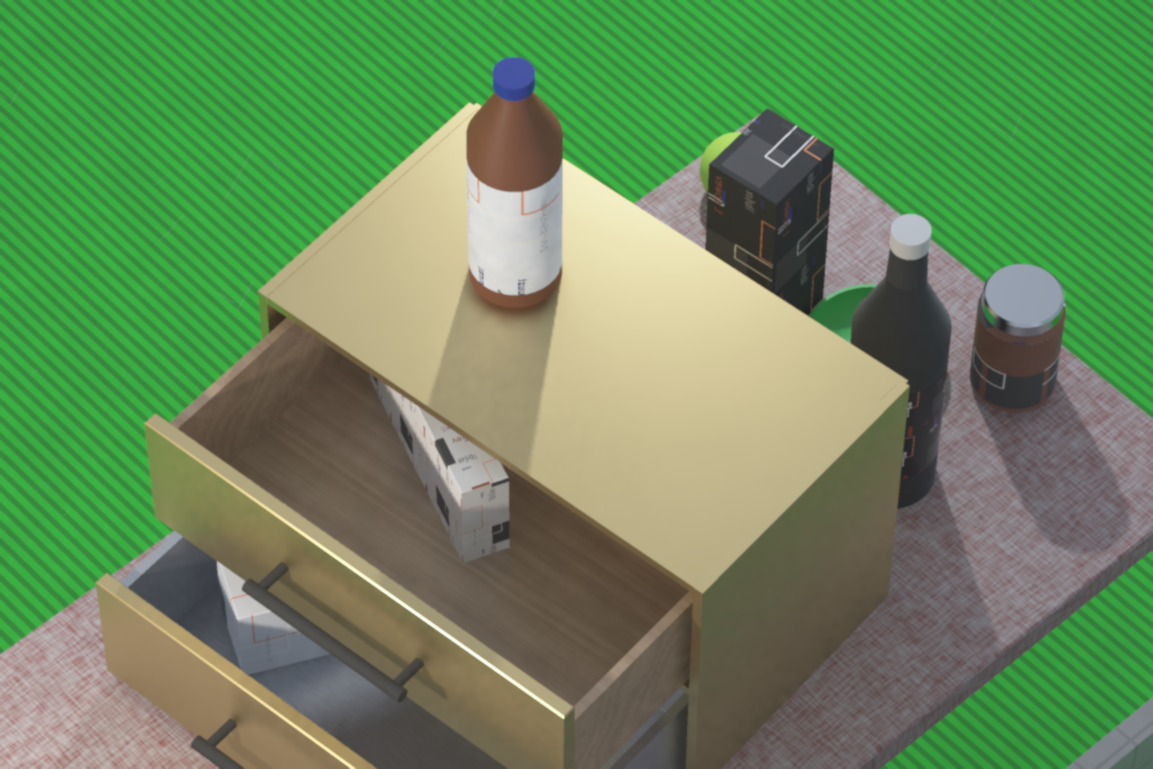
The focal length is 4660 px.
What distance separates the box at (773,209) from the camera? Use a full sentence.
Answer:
Relative to the camera, the box at (773,209) sits at a depth of 3.58 m.
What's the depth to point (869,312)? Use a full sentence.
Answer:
Along the camera's viewing axis, point (869,312) is 3.51 m out.
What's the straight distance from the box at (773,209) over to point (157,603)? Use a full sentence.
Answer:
Going straight from the box at (773,209) to point (157,603) covers 0.56 m.
